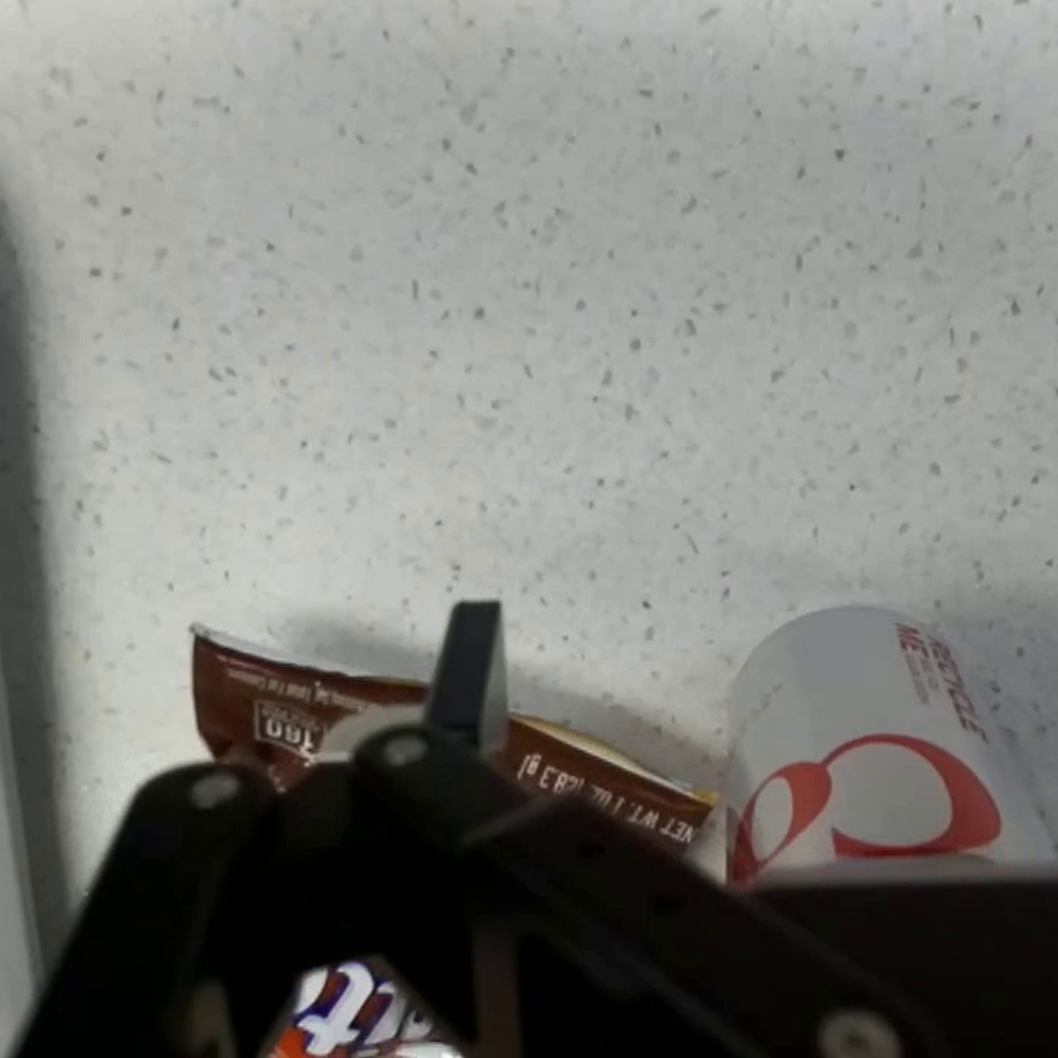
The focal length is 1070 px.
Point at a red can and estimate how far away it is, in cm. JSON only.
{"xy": [872, 776], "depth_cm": 17.4}
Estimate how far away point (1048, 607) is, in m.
0.240
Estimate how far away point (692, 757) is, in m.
0.263
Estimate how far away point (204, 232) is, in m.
0.233
